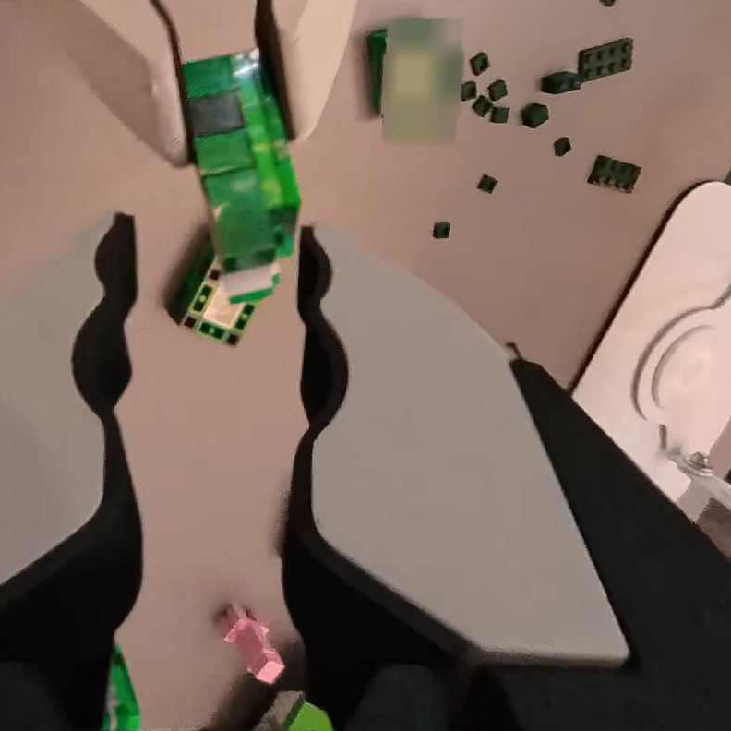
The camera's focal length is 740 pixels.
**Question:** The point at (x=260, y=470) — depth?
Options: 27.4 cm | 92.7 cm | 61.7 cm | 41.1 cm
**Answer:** 41.1 cm

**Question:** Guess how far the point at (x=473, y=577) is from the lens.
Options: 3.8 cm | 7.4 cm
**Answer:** 7.4 cm

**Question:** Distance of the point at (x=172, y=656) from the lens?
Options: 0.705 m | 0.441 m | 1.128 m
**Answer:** 0.441 m

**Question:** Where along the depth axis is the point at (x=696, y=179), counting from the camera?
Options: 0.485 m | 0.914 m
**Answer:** 0.485 m

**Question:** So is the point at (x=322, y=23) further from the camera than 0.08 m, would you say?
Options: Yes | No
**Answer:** Yes

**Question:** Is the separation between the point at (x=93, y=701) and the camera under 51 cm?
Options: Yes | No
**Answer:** Yes

